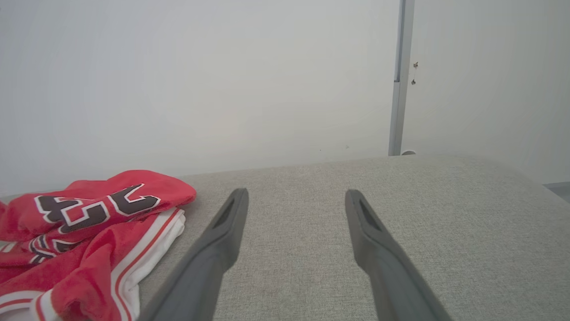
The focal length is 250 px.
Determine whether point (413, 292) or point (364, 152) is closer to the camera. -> point (413, 292)
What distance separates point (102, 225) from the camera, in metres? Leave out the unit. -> 0.235
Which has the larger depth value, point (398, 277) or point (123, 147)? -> point (123, 147)
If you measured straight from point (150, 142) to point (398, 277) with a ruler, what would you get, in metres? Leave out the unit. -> 0.621
